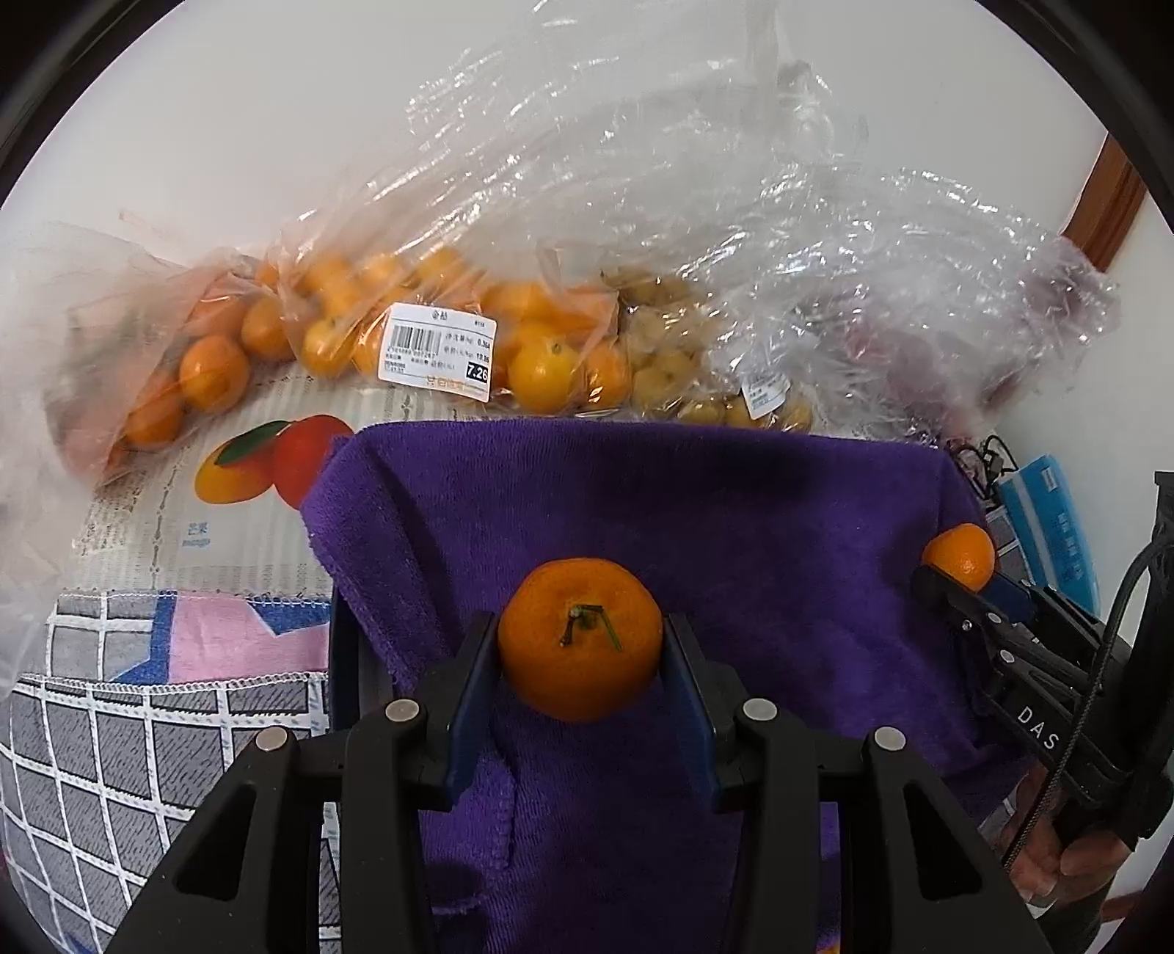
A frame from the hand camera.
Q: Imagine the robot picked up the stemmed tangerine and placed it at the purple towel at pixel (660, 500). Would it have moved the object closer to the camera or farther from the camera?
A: Farther.
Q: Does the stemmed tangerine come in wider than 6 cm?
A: Nope.
